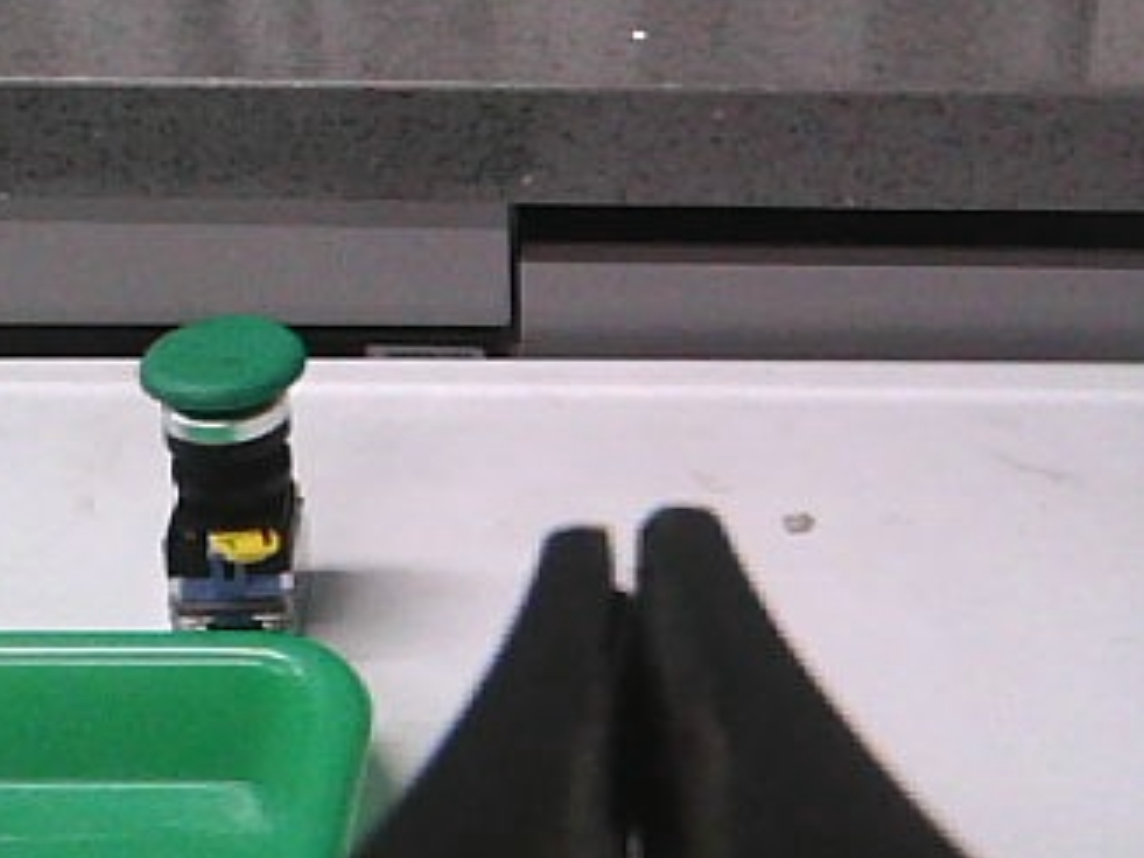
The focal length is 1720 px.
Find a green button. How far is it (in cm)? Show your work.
Position in the image: (225, 365)
Edges: (141, 365), (302, 365)
Apparent size = 302 - 141 = 161 px
Real size ≈ 3.7 cm
Depth = focal length × real size / apparent size = 1720 × 3.7 / 161 = 39.5 cm
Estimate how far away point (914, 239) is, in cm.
56.4
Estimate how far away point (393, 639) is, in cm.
43.2
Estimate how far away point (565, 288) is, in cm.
56.5
